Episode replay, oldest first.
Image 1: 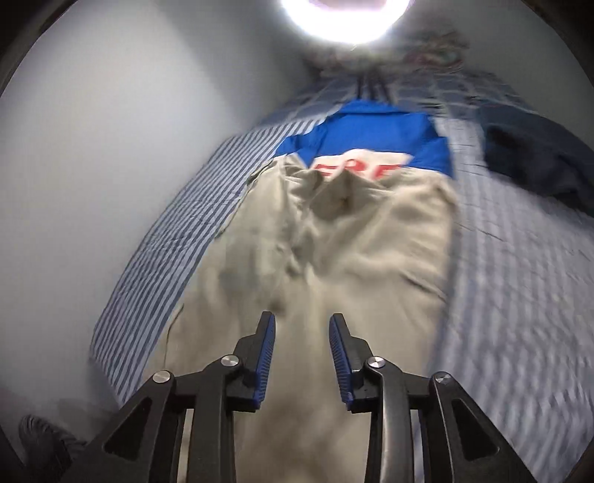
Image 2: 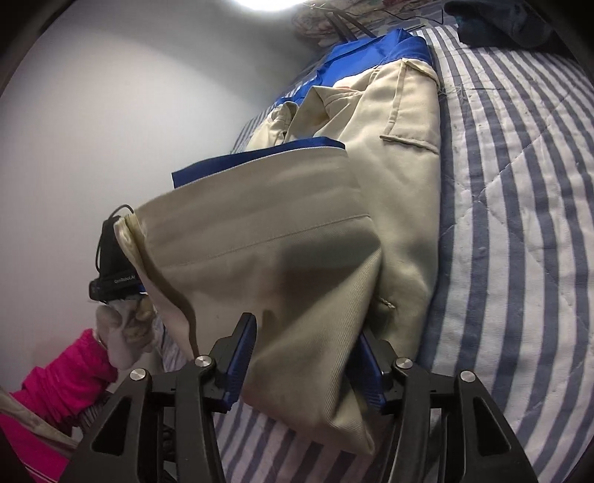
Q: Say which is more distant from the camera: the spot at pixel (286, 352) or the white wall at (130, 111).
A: Of the spot at pixel (286, 352) and the white wall at (130, 111), the one farther from the camera is the white wall at (130, 111).
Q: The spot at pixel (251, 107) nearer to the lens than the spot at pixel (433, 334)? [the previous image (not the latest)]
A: no
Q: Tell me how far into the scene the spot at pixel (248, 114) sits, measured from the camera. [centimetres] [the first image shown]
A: The picture puts the spot at pixel (248, 114) at a depth of 65.8 centimeters.
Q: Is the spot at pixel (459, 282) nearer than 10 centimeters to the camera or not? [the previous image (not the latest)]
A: no
